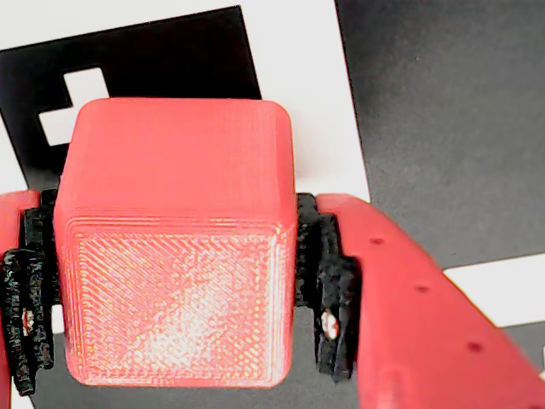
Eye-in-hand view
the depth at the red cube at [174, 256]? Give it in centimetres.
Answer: about 9.8 centimetres
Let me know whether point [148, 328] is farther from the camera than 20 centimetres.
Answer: no
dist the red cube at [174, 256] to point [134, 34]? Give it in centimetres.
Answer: about 5.4 centimetres
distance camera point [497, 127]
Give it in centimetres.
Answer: about 15.0 centimetres
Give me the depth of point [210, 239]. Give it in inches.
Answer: about 3.8 inches
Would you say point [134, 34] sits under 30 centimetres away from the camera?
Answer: yes
